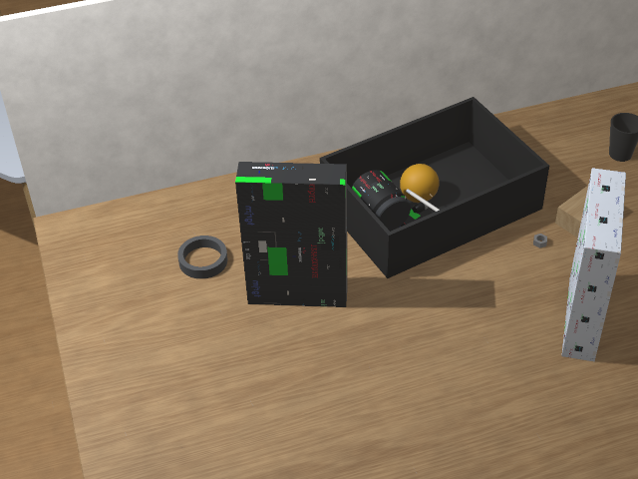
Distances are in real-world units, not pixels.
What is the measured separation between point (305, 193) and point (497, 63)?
111.5 centimetres

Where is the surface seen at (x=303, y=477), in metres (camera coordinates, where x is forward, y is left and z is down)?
(1.868, 0.026, 0.398)

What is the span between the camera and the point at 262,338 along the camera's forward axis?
2082 mm

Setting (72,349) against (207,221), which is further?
(207,221)

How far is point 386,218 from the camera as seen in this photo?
7.130 feet

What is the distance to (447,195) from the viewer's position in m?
2.341

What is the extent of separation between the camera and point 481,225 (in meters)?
2.232

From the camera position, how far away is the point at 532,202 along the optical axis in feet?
7.462

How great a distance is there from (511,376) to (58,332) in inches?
33.37

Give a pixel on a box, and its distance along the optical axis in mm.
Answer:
[293, 233], 1996 mm

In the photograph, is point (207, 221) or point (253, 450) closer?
point (253, 450)

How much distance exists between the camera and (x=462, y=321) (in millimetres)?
2099

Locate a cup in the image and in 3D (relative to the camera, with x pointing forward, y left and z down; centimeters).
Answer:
[623,136], at (234.7, -64.1, -21.7)

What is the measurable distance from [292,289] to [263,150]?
787 millimetres

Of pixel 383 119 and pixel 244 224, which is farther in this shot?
pixel 383 119

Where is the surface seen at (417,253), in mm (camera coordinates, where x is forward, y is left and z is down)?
(2180, -192, 28)

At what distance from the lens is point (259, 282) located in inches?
82.52

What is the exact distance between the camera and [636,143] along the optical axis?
7.790 ft

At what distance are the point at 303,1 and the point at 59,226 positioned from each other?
75.9 centimetres
